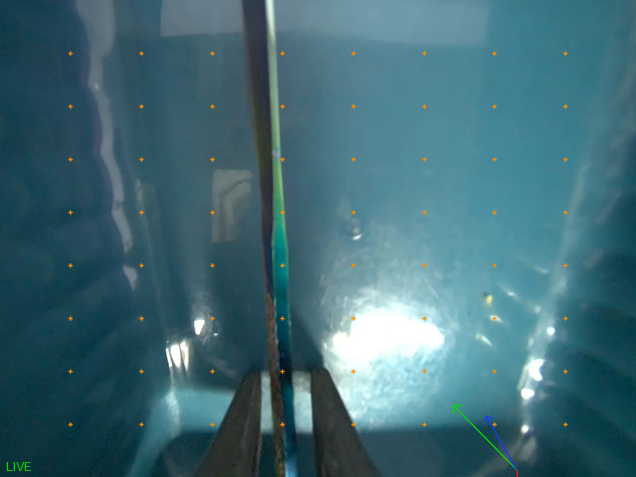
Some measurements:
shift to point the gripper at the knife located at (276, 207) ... 0 inches left; 2 inches up
